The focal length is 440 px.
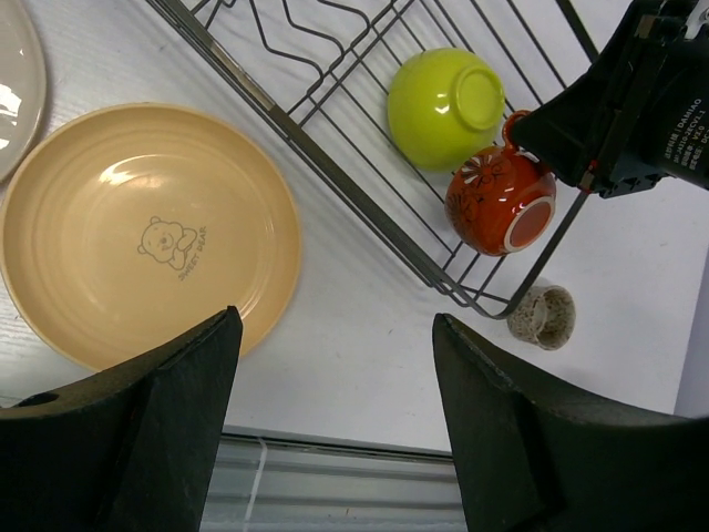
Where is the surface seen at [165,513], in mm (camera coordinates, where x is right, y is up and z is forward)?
(-40, -52, 92)

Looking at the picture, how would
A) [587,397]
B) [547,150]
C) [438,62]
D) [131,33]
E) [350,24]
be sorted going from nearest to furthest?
[587,397]
[547,150]
[131,33]
[438,62]
[350,24]

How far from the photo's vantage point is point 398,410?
1.435 ft

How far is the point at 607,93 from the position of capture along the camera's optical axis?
0.234 metres

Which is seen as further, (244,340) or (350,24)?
(350,24)

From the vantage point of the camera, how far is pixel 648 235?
2.022 feet

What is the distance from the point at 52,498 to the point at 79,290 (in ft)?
0.928

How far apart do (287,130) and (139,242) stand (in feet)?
0.467

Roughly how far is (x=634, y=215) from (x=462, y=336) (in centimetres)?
61.0

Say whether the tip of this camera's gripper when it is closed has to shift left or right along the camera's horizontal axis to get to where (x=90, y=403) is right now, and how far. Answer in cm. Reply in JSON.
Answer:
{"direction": "left", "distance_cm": 3.7}

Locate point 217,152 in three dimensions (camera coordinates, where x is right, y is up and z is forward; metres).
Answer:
(-0.105, 0.090, 0.335)

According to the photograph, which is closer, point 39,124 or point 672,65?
point 672,65

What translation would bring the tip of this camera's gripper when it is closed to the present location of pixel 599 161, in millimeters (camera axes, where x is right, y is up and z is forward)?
(145, 78, 93)

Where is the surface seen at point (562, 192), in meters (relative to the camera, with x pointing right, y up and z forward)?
(0.253, 0.092, 0.521)

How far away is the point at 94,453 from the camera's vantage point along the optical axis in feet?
0.219

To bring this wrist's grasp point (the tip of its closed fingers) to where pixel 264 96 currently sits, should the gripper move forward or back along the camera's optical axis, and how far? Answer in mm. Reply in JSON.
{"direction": "forward", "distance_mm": 101}

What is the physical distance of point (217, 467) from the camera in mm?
359

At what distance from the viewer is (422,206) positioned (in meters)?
0.437

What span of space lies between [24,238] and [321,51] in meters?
0.273

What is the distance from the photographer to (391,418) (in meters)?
0.435

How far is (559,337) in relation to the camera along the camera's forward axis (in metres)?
0.490

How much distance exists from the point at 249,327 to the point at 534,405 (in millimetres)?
300

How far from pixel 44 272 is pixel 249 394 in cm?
17.8

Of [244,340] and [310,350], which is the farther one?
[310,350]

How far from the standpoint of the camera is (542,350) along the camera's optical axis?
0.527 m

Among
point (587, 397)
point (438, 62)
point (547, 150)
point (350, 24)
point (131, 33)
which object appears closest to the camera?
point (587, 397)

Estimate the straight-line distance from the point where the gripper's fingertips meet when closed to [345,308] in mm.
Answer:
256
